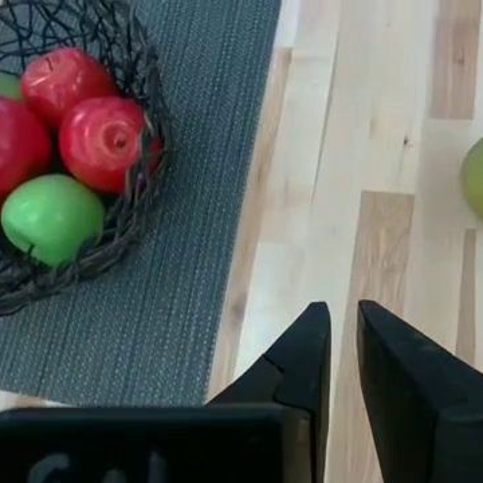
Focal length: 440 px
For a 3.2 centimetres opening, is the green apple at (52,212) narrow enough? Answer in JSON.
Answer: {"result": false}
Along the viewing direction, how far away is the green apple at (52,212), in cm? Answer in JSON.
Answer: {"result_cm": 35.0}
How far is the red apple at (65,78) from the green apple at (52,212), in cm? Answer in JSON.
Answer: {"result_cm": 12.5}
